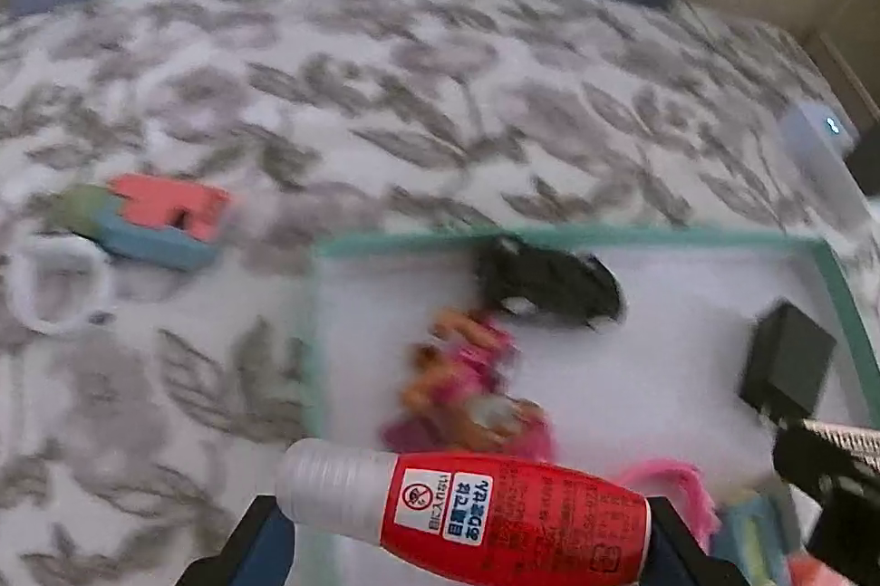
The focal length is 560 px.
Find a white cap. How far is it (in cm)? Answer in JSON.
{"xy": [336, 488], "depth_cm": 10.1}
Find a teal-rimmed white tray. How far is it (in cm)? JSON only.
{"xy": [315, 372], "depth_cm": 20.9}
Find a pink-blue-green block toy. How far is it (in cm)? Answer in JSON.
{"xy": [148, 218], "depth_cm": 22.6}
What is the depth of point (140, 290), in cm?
23.1
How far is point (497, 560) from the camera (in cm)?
9.6
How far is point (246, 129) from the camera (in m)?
0.28
